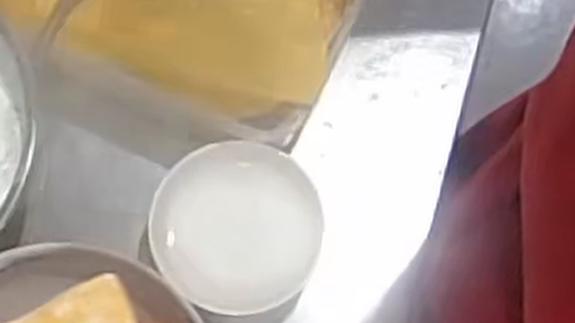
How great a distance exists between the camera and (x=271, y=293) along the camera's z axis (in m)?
0.534

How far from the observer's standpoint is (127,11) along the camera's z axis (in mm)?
515

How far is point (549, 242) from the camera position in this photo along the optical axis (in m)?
0.290

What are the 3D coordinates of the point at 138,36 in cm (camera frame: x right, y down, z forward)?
(-7.7, -6.5, 52.0)

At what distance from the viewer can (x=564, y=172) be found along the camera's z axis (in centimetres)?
28.1

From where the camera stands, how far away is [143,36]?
52.0 centimetres

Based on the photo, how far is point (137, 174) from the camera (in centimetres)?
58.2

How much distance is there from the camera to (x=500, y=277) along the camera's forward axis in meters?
0.425

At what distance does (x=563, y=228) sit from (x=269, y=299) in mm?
269

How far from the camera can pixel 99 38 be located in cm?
51.7

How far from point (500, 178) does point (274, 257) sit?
0.148 meters

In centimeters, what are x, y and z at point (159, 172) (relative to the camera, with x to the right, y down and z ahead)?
(-7.4, 0.6, 58.2)

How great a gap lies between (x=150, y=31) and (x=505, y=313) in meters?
0.227

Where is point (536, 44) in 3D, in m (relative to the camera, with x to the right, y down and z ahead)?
(0.339, -0.160, 1.472)

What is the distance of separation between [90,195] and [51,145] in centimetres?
3.7

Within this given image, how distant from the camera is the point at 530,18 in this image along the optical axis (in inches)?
57.71
